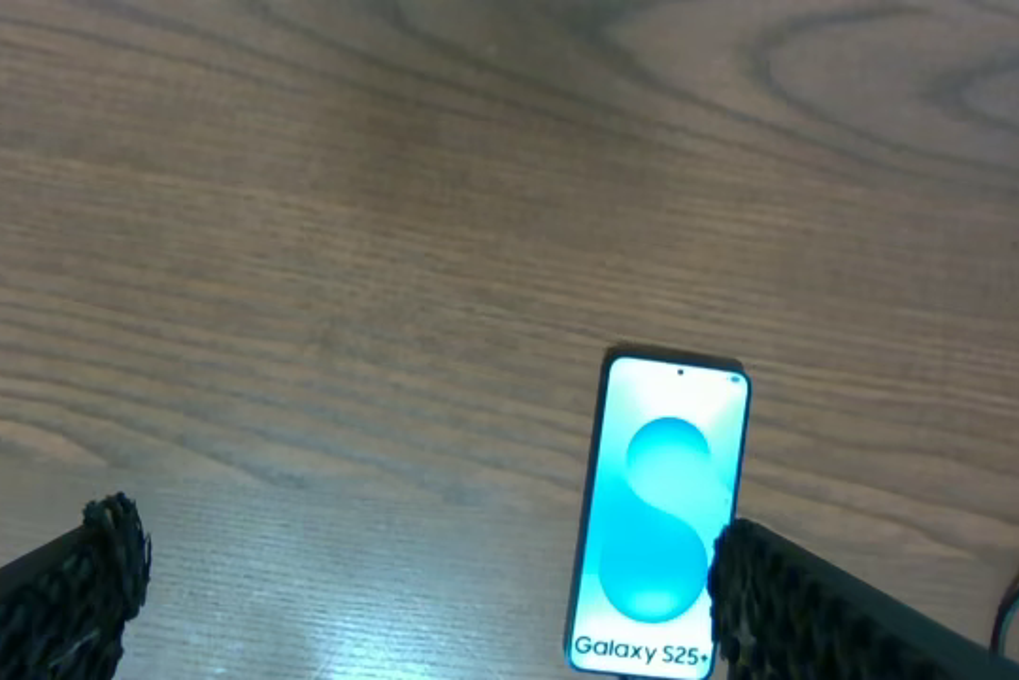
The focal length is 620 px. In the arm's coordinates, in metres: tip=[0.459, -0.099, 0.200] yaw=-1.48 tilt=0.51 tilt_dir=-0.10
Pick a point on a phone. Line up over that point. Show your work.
Phone: at (670, 431)
Where the gripper would land: (382, 426)
Error right in the image ≈ 0.142 m
Error up in the image ≈ -0.002 m
Image right, in the arm's axes = (cos(yaw), sin(yaw)) = (cos(-1.48), sin(-1.48)) = (0.091, -0.996)
Image up, in the arm's axes = (-sin(yaw), cos(yaw)) = (0.996, 0.091)
Move = error right × image right + error up × image up = 0.142 × (0.091, -0.996) + (-0.002) × (0.996, 0.091) = (0.011, -0.142) m
Target = tip + move = (0.459, -0.099) + (0.011, -0.142) = (0.470, -0.241) m
Length of the move = √(0.011² + (-0.142)²) = 0.142 m
Lined up already (within 0.02 m)? 0.142 ≥ 0.02, so no
